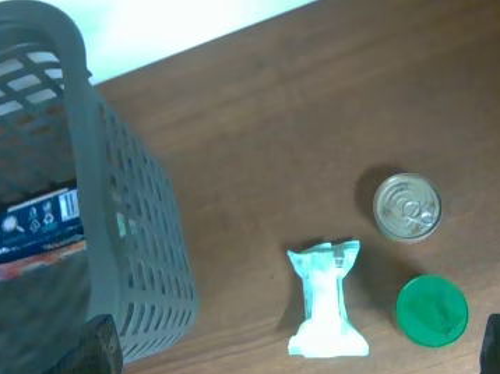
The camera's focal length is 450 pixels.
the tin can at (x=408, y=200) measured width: 7 centimetres.
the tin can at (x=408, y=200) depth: 50 centimetres.
